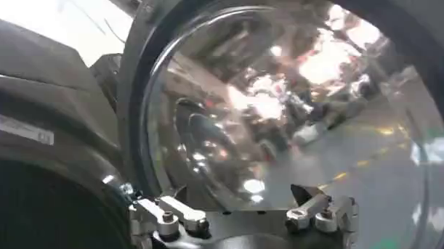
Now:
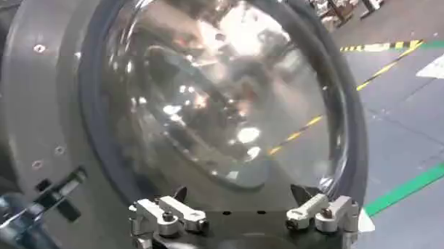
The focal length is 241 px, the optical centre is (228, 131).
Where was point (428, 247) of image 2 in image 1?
out of view
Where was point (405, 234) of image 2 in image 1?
out of view
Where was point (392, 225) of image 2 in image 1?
out of view
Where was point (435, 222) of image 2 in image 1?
out of view
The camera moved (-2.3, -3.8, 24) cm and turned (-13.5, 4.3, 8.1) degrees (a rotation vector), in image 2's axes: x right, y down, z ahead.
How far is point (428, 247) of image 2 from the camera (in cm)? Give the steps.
Same point in image 1: out of view, so can't triangulate
Estimated depth ≈ 53.1 cm
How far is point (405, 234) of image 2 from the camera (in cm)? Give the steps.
Same point in image 1: out of view, so can't triangulate
Estimated depth ≈ 58.7 cm
